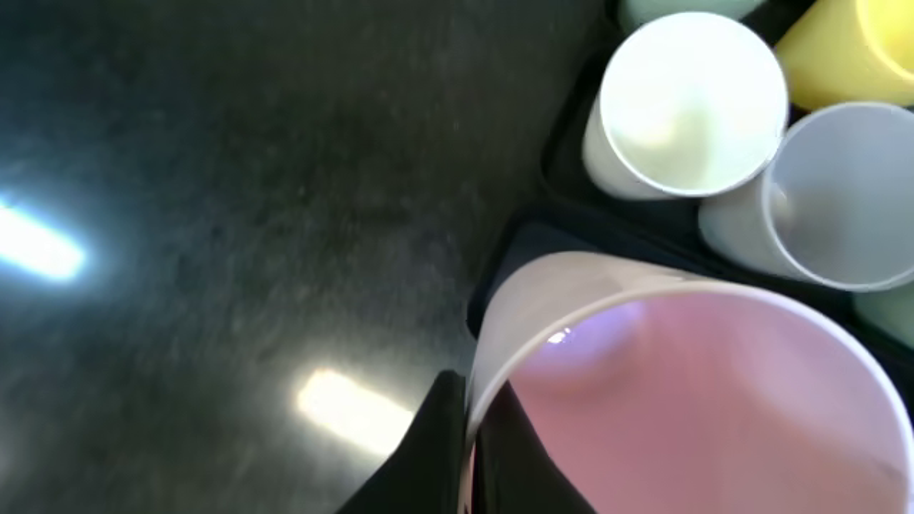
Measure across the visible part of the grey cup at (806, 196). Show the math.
True size ~ 6.7 cm
Endpoints: (806, 116), (806, 281)
Apparent size = 281 - 116 = 165 px
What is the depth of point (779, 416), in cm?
10.5
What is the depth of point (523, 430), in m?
0.071
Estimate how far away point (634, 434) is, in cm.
13.8
